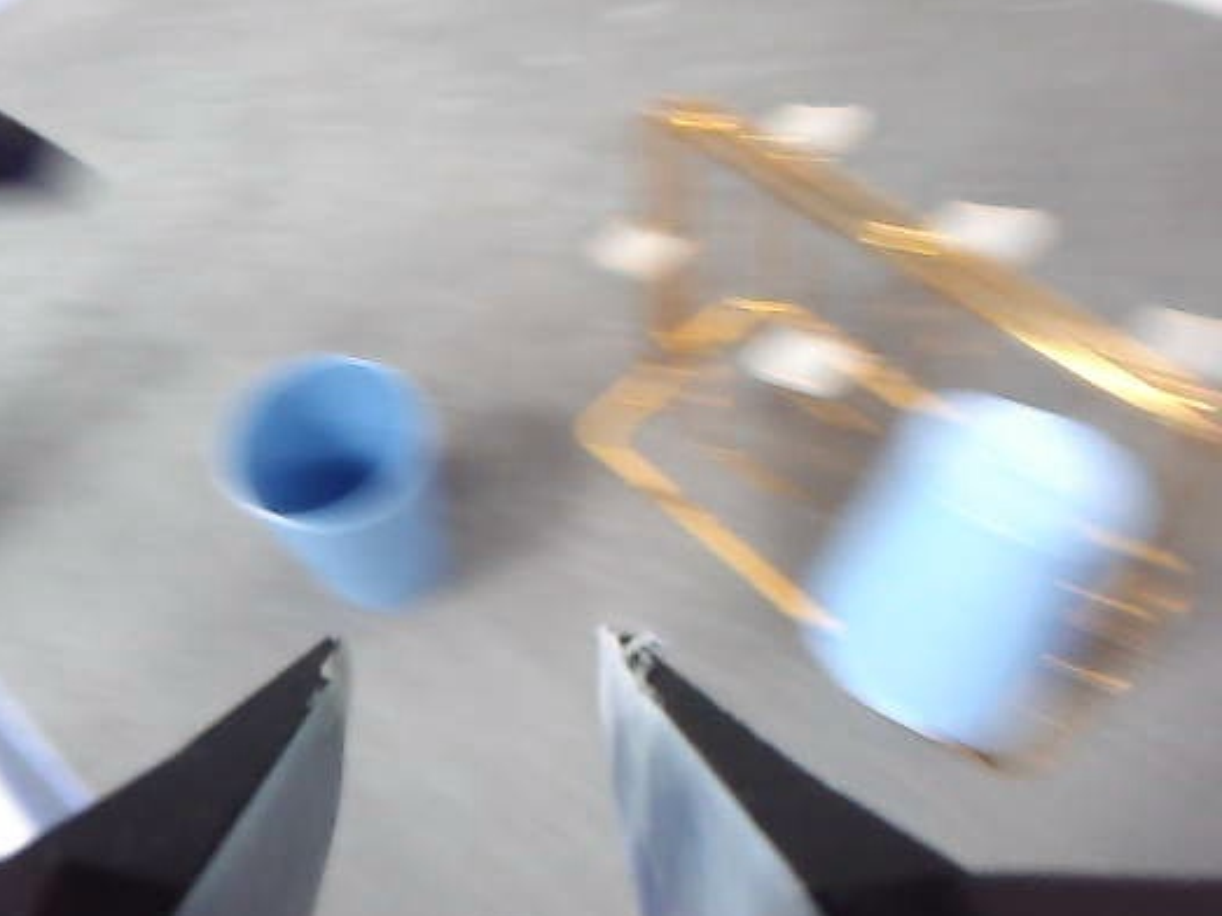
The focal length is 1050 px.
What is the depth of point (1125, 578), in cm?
46.2
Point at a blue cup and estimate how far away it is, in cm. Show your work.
Pixel: (325, 452)
Endpoints: (263, 381), (447, 565)
Span in the image = sqrt((447 - 263)^2 + (565 - 381)^2) = 260 px
Actual span: about 12.3 cm
Depth = focal length * actual span / span in the image = 1050 * 12.3 / 260 = 49.7 cm
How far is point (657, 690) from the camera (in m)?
0.115
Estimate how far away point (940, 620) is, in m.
0.357
